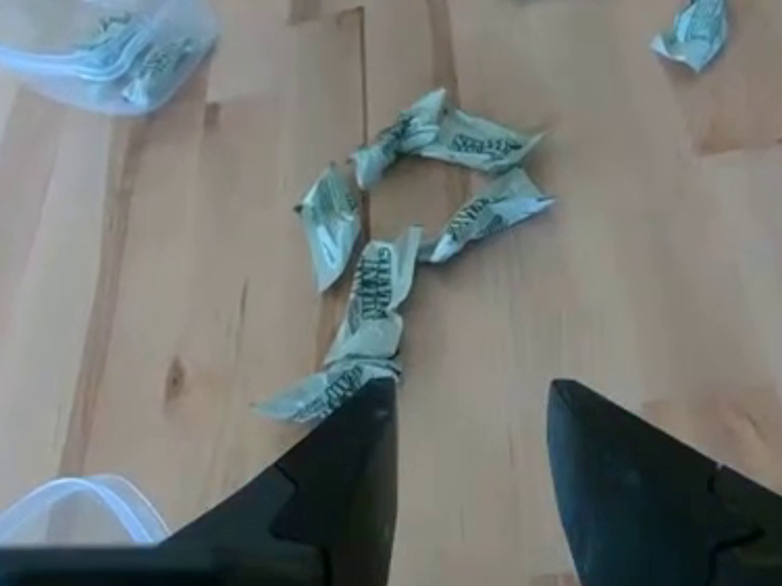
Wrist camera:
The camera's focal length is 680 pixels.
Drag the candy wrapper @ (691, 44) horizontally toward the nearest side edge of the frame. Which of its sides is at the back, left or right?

left

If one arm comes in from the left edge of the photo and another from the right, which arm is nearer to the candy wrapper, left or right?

right

